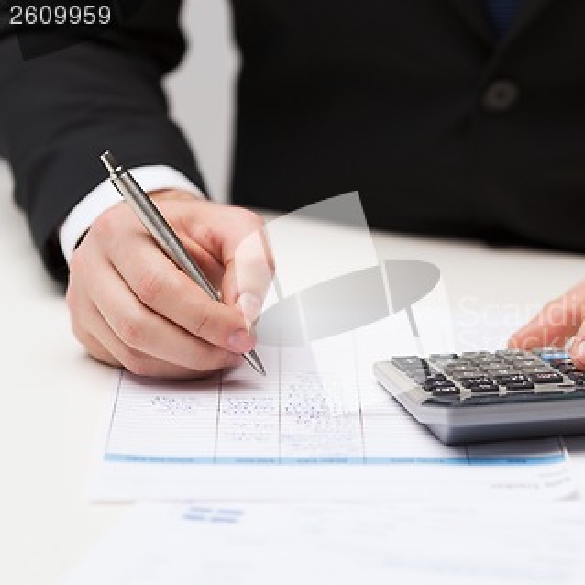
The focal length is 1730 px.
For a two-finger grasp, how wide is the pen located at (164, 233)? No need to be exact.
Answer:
Roughly 1cm.
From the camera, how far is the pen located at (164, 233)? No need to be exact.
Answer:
Roughly 82cm.
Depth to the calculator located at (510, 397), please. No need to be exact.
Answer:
Roughly 76cm.
